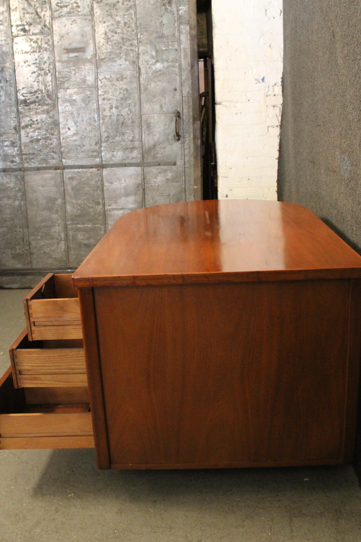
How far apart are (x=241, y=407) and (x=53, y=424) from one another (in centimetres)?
52

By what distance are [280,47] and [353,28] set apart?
1489 millimetres

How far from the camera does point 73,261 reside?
3.43 meters

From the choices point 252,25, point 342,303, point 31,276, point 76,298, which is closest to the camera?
point 342,303

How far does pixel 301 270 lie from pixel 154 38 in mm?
2310

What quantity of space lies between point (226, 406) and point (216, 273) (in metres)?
0.36

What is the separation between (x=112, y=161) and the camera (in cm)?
324

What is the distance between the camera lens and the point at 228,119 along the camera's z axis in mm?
3026

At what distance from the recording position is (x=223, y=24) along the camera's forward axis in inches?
115

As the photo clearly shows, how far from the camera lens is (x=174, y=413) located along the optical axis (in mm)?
1368

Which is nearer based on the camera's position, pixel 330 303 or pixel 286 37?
pixel 330 303

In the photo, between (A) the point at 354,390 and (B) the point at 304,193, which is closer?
(A) the point at 354,390

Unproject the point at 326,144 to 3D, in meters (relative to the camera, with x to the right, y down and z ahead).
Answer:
(0.53, -0.46, 1.92)

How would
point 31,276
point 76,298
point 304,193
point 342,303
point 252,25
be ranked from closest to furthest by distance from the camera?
point 342,303, point 76,298, point 304,193, point 252,25, point 31,276

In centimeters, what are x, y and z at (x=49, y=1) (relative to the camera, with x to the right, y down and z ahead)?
(-77, -158, 305)

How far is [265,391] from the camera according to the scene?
134cm

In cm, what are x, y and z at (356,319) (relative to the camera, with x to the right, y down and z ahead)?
(42, 12, 127)

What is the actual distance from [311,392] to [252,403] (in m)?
0.15

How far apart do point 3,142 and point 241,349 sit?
2552mm

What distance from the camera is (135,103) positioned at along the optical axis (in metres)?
3.14

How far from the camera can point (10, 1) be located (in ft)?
10.1

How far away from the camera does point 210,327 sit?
51.1 inches

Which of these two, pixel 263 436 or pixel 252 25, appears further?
pixel 252 25
